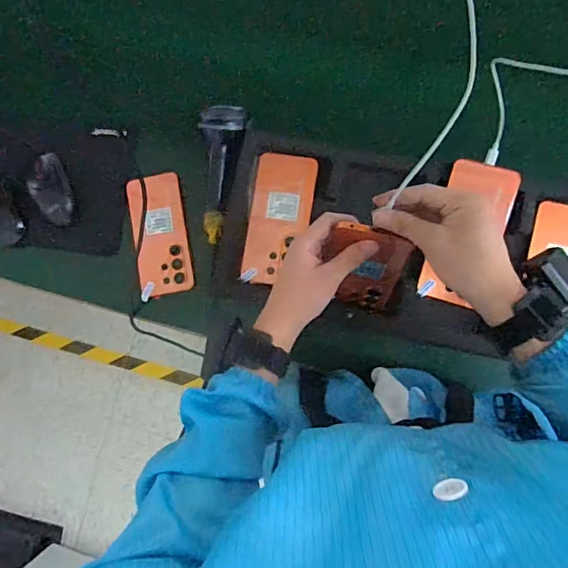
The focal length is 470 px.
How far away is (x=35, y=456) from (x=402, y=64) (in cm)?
138.5

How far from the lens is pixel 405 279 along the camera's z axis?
0.583 m

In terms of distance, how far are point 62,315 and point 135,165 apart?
33.38 inches

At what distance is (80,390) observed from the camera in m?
1.342

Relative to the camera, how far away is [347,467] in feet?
1.025

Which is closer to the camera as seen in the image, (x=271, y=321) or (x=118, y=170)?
(x=271, y=321)

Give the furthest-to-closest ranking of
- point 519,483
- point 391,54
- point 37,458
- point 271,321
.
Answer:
point 37,458, point 391,54, point 271,321, point 519,483

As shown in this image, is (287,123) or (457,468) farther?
(287,123)

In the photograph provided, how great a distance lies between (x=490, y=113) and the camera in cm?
53.7

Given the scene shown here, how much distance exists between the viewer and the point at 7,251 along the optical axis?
0.660m

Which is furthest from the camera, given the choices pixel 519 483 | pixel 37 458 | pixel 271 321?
pixel 37 458

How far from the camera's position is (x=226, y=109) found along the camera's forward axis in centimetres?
60.0

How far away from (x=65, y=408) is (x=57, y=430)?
0.221 ft

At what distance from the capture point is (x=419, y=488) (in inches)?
11.49

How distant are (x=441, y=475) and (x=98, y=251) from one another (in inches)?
21.10

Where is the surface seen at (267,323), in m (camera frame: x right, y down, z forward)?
(-0.017, 0.038, 0.462)

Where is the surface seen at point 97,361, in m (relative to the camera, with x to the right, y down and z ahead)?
(-0.534, 0.218, 1.337)

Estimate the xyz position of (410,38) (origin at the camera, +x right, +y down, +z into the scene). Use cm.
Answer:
(14.1, -27.6, 51.2)

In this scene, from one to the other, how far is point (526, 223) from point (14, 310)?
1.344m

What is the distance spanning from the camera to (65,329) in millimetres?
1345

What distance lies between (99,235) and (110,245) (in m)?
0.022

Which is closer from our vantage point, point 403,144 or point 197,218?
point 403,144

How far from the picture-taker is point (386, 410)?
0.483 meters
